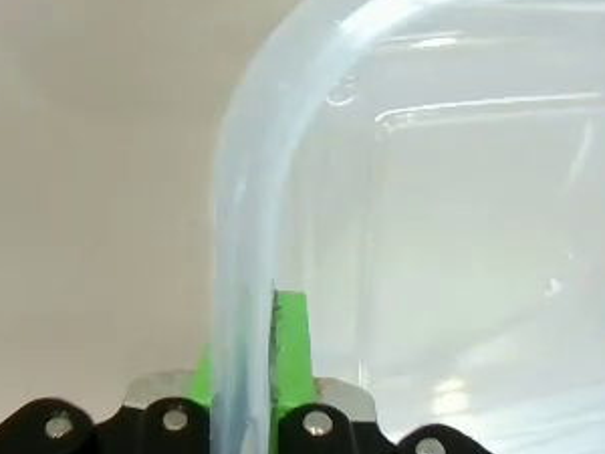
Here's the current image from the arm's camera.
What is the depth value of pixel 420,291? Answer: Around 0.370 m.
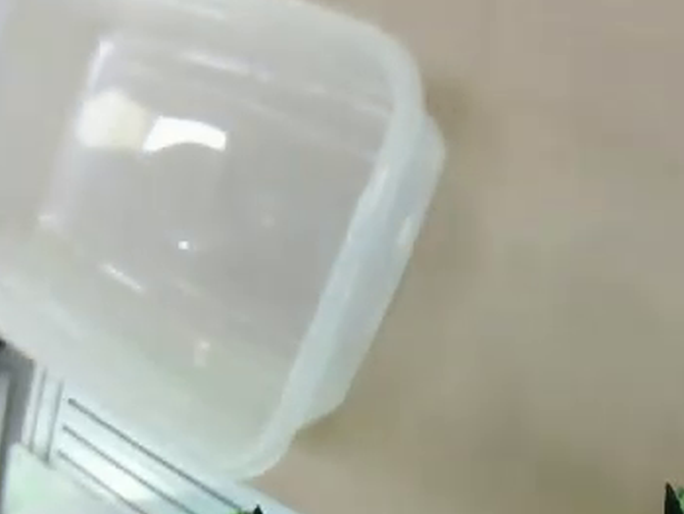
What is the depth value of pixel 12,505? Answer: Around 0.707 m.
